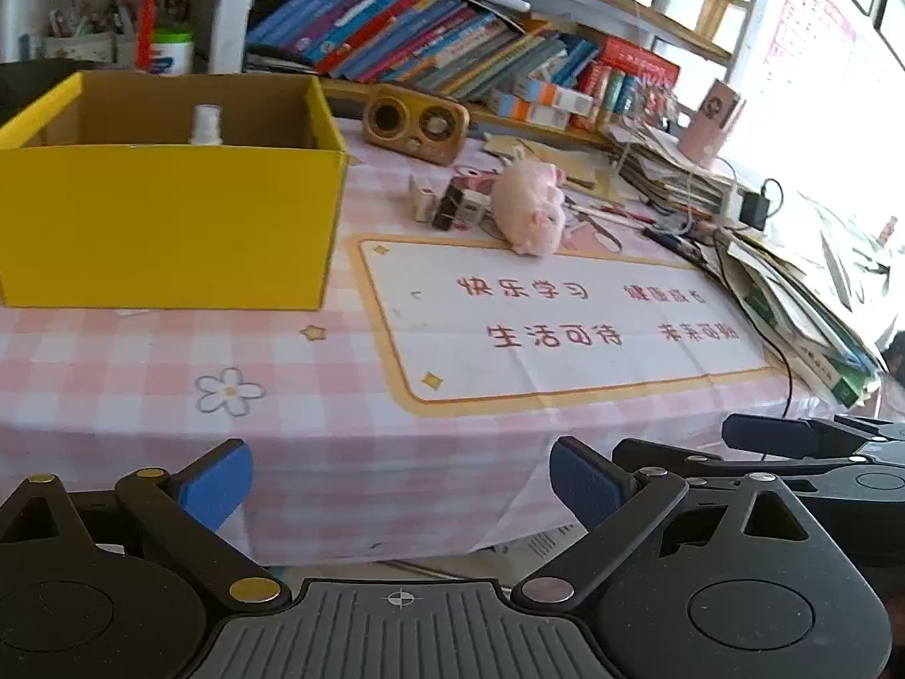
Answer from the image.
### Which way, right or left in the camera's view, would the pink plush pig move if kicked on the side turned toward the white bottle near (206, 126)?
right

### By the rule that equal-sized things look smaller with distance, which of two equal-sized objects at these positions would seem largest, the white bottle near (206, 126) or the pink plush pig?
the white bottle

### Suppose a robot drags the yellow cardboard box near (161, 223) a little to the left. Relative to the image, is that away from the centre or toward the centre?
away from the centre

### To make 'the white bottle near (206, 126) is ___ the camera than the pink plush pig' false, which would you put in the blank, farther from or closer to?
farther from

### Suppose the planner mirrors the frame horizontally. Which side, left or right, holds the yellow cardboard box near (161, 223)?
right

### If the aim is to nudge the pink plush pig so it ends up nearer the white bottle near (206, 126), should the gripper contact the pink plush pig on its right or left side from the camera's perspective?
right

